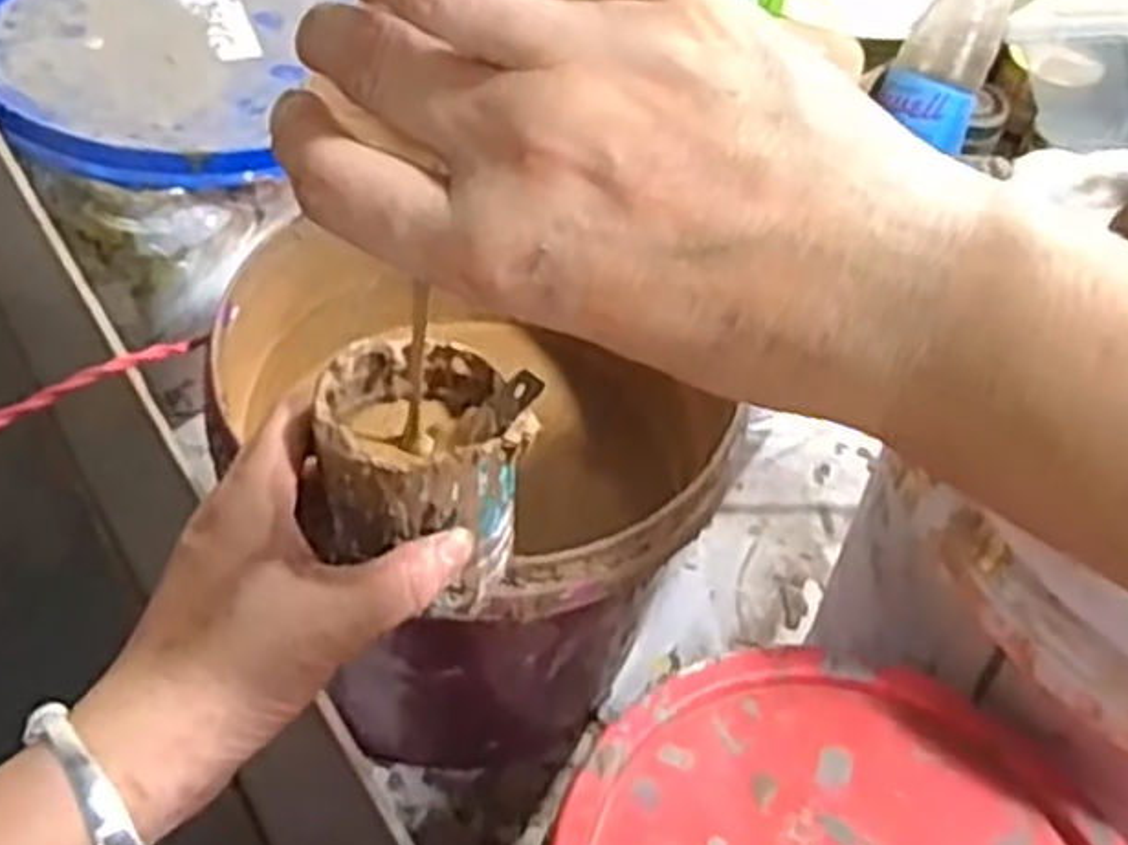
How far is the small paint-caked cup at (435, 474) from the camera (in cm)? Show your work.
Opposite edges: (484, 358), (432, 613)
Actual span ≈ 8.6 cm
Apparent span = sqrt((484 - 432)^2 + (613 - 358)^2) = 260 px
Focal length ≈ 1230 px
Distance from the camera = focal length * actual span / apparent span = 1230 * 8.6 / 260 = 40.7 cm
